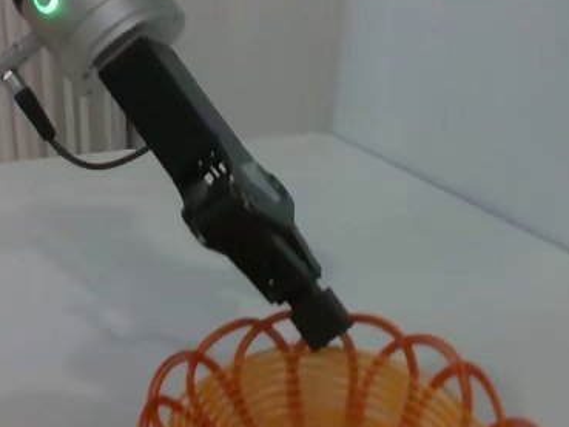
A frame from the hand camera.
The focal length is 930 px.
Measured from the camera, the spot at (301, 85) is 123.4 cm away.
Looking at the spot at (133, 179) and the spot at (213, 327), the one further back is the spot at (133, 179).
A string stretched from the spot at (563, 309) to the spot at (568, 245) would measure 10.6 cm.
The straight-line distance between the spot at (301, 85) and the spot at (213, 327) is 76.4 cm.
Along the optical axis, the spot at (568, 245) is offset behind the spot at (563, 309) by 9.6 cm.
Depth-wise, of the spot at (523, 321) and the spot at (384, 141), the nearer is the spot at (523, 321).
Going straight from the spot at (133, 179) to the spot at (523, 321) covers 33.1 cm.
